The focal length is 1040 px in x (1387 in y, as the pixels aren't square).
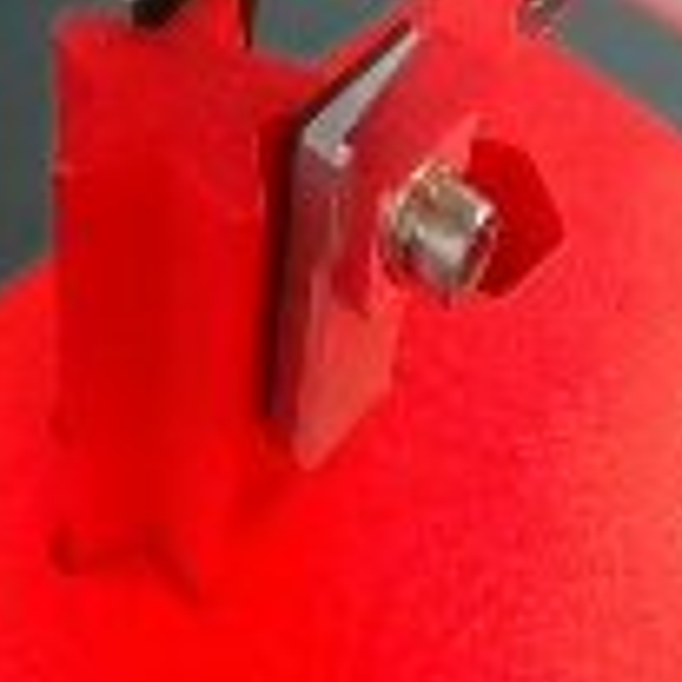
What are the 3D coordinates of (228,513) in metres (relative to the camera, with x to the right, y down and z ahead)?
(-0.015, 0.017, 0.137)

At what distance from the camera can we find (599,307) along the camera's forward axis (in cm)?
18.5

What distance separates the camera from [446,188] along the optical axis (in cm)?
11.5

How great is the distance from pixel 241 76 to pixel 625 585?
78 mm

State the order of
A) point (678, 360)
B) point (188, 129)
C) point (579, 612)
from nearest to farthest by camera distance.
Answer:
1. point (188, 129)
2. point (579, 612)
3. point (678, 360)

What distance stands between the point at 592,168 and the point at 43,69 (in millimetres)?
157

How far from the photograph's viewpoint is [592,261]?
19.0 centimetres

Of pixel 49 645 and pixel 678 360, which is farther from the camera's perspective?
pixel 678 360

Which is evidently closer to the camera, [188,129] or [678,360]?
[188,129]

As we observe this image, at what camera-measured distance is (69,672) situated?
0.136 m

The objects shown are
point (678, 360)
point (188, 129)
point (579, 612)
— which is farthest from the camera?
point (678, 360)

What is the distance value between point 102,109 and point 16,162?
0.159 m

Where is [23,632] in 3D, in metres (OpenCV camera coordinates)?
(-0.044, 0.030, 0.138)

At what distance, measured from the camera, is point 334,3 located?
317 millimetres

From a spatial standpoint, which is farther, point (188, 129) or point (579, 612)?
point (579, 612)

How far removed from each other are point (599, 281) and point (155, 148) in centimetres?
9.7

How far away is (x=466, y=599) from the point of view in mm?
149

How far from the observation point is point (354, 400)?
0.140 m

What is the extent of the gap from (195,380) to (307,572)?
1.35 inches

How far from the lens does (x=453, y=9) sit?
11.5 centimetres

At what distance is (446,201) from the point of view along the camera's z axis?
4.50 inches

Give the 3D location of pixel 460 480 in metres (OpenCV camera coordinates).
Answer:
(0.018, 0.016, 0.161)

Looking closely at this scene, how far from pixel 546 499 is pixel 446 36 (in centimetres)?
6.4
